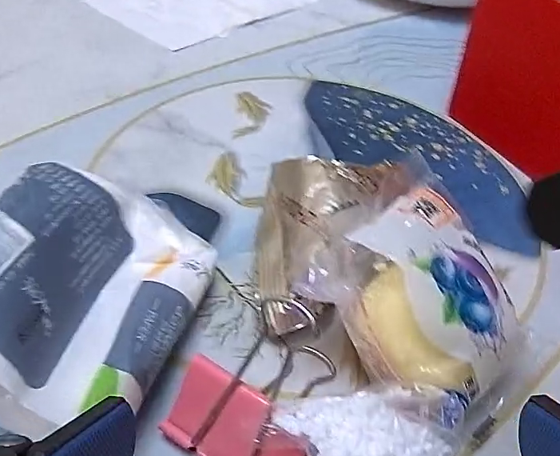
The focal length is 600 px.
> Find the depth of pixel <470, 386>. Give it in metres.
Roughly 0.19 m
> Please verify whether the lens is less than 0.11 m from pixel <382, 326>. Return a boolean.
False
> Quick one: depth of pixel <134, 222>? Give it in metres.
Roughly 0.24 m
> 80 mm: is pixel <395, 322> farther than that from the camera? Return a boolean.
True
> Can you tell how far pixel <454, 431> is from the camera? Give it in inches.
Roughly 7 in
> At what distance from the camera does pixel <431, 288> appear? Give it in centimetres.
Roughly 20 cm
